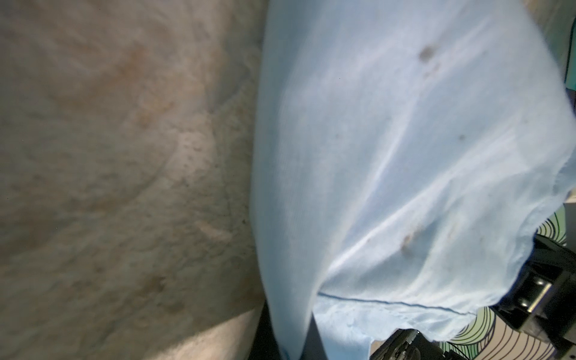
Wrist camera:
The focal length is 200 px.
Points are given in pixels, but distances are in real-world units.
the point at (378, 286) ↔ the point at (486, 110) distance	74 mm
the point at (208, 319) distance from viewpoint	81 mm
the point at (203, 257) depth from viewpoint	68 mm
the point at (378, 286) observed depth	92 mm
the point at (284, 310) camera range	66 mm
estimated depth of the point at (486, 110)	62 mm
d(the point at (284, 310), the point at (408, 185))	56 mm
